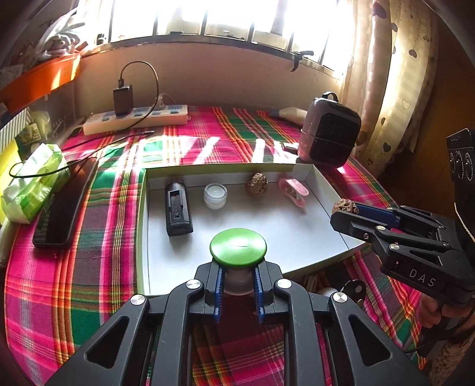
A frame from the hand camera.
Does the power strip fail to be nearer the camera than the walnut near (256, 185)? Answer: Yes
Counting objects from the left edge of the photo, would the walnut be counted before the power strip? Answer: No
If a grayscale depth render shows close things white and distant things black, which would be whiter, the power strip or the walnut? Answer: The walnut
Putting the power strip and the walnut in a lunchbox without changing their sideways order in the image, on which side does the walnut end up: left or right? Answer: Right
